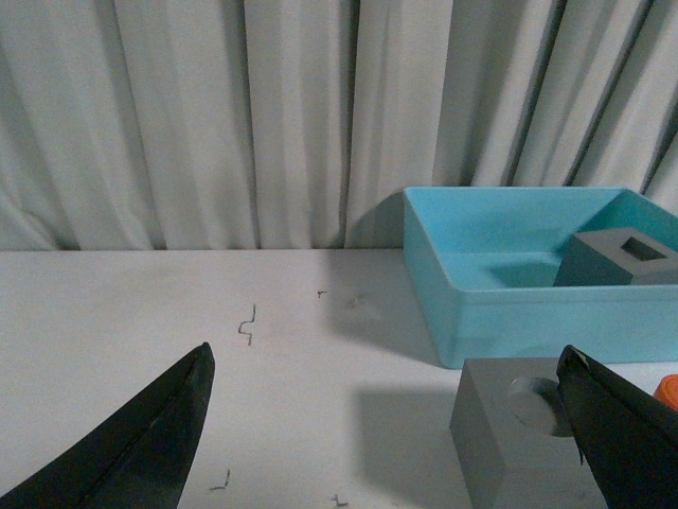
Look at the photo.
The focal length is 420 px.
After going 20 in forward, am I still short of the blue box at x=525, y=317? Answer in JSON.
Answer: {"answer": false}
